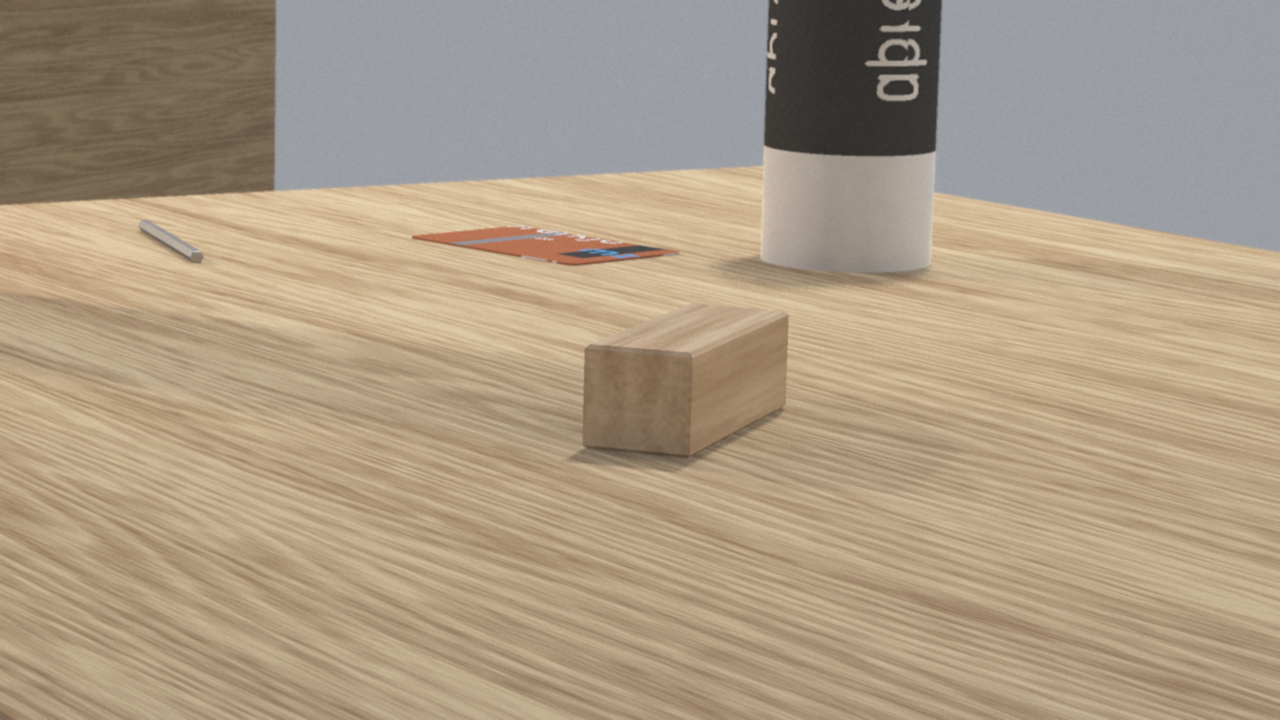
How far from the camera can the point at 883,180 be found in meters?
1.154

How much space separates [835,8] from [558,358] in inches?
9.08

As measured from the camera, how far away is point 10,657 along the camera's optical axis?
2.048 feet

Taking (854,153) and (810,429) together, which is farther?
(854,153)

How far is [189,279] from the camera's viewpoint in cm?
110.0

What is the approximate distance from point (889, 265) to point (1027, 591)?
47.0cm

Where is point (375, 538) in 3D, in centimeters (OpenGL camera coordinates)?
(-5.7, -3.9, -73.1)

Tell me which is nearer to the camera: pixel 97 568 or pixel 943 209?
pixel 97 568

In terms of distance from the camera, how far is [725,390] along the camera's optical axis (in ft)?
2.782

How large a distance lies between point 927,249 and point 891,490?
1.272 feet

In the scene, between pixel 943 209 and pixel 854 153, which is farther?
pixel 943 209

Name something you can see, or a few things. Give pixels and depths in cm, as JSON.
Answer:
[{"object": "card", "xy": [546, 245], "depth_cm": 119.9}]

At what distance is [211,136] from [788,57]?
5116 mm

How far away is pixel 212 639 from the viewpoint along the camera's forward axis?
0.641 metres

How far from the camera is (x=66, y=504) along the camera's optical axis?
75.6 cm

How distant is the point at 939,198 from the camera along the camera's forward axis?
1.378 m

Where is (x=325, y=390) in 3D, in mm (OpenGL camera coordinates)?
(-84, -8, -906)

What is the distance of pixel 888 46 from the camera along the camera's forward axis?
1.146m
